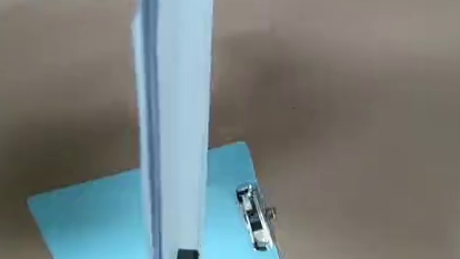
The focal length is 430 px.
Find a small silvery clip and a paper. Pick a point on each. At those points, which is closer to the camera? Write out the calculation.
Small silvery clip: at (258, 215), depth: about 57.6 cm
Paper: at (173, 16), depth: about 14.9 cm
Depths: 14.9 < 57.6
Answer: paper
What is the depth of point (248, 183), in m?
0.56
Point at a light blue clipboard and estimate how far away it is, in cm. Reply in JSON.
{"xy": [90, 221], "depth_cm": 59.2}
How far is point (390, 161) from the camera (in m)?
0.55
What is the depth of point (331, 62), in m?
0.51
